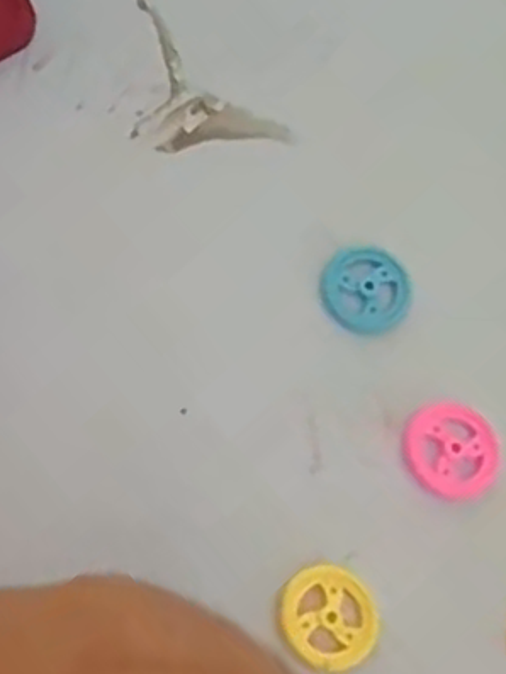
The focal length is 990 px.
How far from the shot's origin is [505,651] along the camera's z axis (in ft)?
1.10

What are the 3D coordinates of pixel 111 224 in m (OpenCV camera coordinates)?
(-0.051, -0.040, 0.353)

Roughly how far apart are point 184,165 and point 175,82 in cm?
3.3

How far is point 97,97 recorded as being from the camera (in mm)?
355

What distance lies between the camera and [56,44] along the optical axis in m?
0.36

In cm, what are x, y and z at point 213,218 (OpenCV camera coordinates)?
(-1.5, -4.3, 35.6)

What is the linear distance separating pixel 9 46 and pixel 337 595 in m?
0.22

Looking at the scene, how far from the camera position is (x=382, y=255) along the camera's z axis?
0.35 m

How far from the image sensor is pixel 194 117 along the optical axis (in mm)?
359

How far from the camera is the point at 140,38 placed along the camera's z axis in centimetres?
36.2

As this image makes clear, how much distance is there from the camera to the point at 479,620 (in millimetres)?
337

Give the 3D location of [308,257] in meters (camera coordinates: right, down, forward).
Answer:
(0.019, -0.029, 0.357)

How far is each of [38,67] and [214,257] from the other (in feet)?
0.32

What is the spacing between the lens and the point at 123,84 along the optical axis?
1.169 ft

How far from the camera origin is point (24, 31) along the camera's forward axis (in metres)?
0.36
